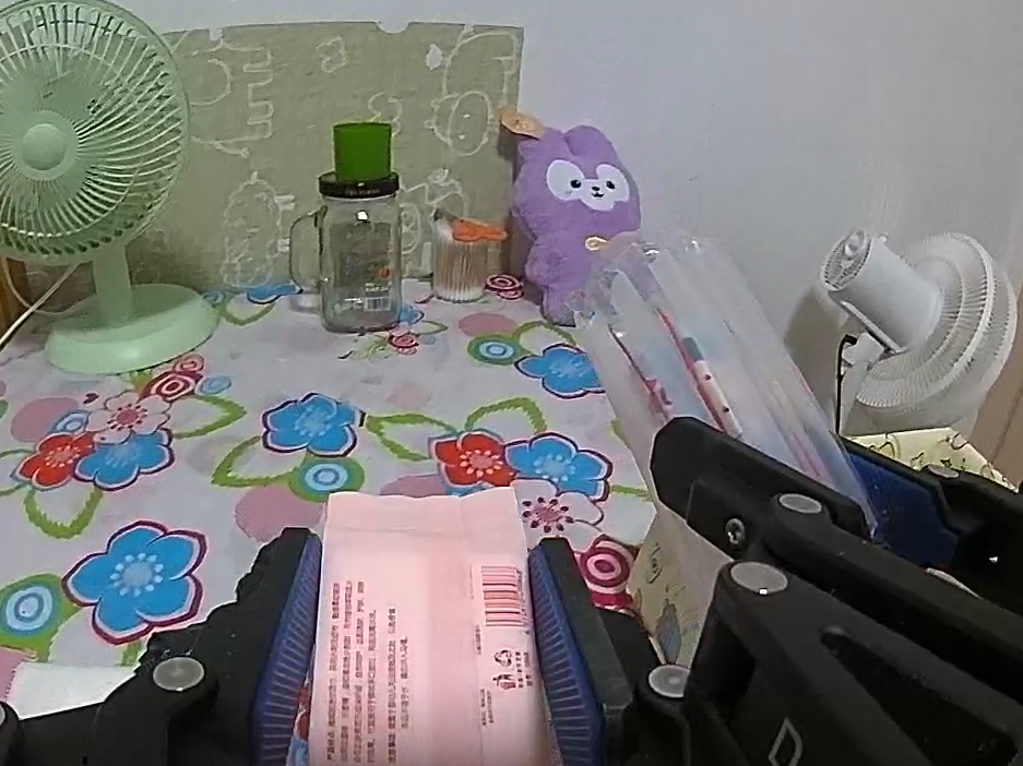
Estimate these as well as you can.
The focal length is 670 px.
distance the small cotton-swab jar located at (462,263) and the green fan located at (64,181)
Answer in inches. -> 15.3 in
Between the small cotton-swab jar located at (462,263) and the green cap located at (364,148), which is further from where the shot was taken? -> the small cotton-swab jar
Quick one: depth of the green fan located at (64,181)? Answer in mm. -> 426 mm
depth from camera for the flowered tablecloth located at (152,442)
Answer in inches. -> 17.9 in
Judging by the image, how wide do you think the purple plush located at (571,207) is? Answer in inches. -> 5.4 in
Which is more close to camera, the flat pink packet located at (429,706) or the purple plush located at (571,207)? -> the flat pink packet
